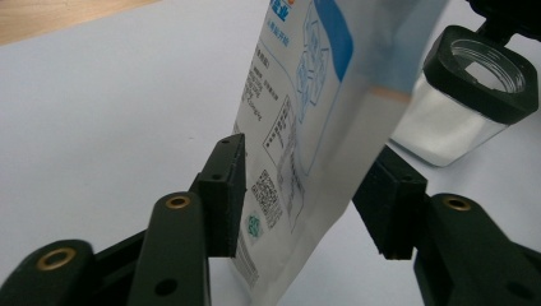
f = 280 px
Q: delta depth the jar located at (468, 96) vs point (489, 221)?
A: 118 mm
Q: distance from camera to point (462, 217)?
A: 65 mm
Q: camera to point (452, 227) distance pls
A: 62 mm
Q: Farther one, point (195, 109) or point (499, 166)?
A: point (499, 166)
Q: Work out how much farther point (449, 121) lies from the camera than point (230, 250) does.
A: 125 mm
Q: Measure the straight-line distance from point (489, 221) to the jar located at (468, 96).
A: 153 mm
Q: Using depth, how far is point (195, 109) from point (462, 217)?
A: 199 mm
